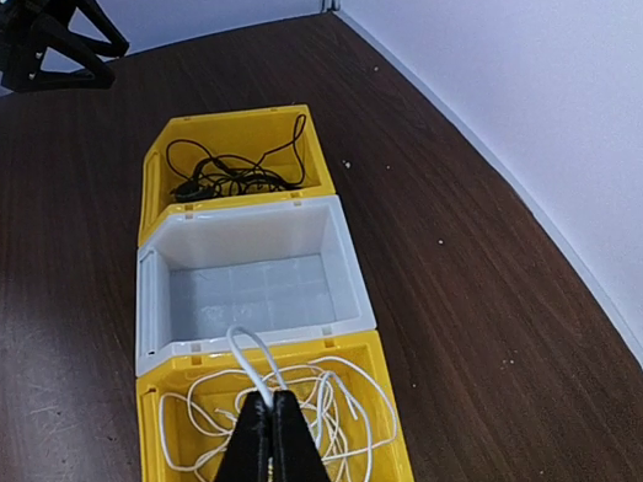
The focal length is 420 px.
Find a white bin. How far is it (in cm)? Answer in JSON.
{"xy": [272, 269], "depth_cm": 38.7}
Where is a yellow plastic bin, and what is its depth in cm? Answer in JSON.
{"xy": [247, 134], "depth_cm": 43.0}
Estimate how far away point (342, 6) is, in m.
0.759
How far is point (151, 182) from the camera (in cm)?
41.6
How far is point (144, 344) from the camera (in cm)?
30.5
